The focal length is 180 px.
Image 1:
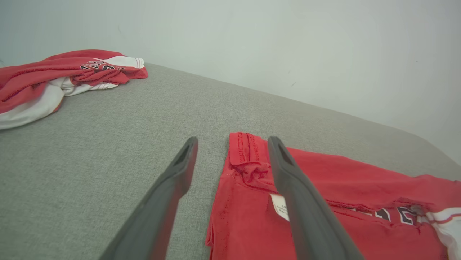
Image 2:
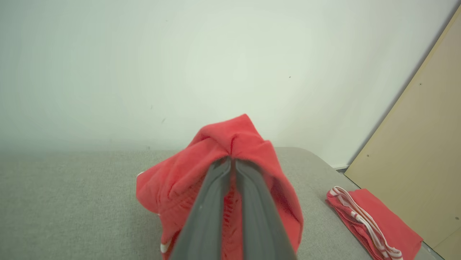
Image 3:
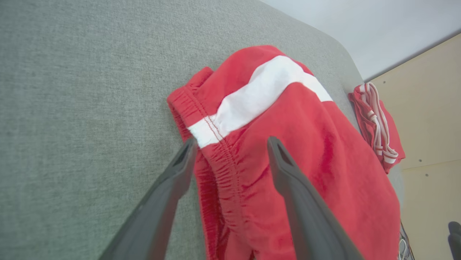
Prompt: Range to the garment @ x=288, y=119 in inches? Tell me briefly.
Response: The garment @ x=288, y=119 sits about 4.8 inches away.

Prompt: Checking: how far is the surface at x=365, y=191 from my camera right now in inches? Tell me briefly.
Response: Maybe 5.7 inches.

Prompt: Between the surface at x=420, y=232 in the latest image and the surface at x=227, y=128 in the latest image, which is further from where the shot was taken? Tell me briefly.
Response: The surface at x=420, y=232 in the latest image is more distant.

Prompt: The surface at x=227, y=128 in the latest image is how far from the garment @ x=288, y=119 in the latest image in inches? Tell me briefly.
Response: Roughly 1.7 inches.

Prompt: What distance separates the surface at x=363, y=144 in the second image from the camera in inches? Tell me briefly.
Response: Its depth is about 45.6 inches.

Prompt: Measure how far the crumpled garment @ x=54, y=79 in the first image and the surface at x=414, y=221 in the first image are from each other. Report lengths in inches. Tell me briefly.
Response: Looks like 20.5 inches.

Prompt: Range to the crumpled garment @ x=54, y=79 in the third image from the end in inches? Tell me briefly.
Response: Roughly 8.9 inches from the viewpoint.

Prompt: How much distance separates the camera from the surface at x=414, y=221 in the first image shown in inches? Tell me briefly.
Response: Roughly 8.4 inches from the viewpoint.

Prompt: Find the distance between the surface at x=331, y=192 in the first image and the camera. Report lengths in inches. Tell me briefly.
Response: Maybe 8.3 inches.

